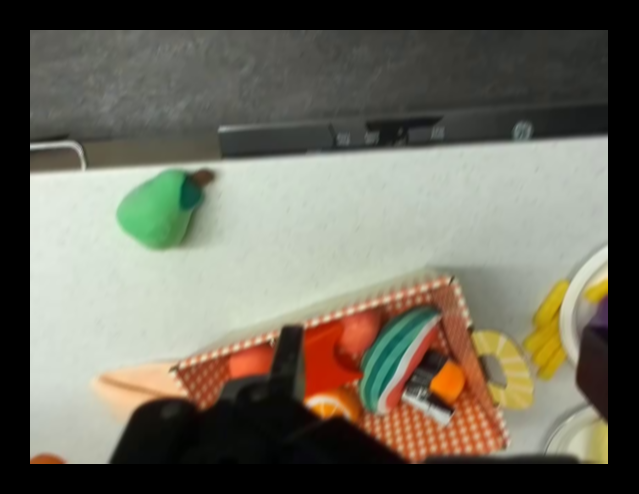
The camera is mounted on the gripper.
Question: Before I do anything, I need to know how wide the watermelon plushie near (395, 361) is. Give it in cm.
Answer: around 5 cm

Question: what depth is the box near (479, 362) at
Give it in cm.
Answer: around 44 cm

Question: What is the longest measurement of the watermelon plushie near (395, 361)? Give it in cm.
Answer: around 12 cm

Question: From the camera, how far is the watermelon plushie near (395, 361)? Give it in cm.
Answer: around 48 cm

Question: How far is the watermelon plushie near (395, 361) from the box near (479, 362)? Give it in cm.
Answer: around 8 cm

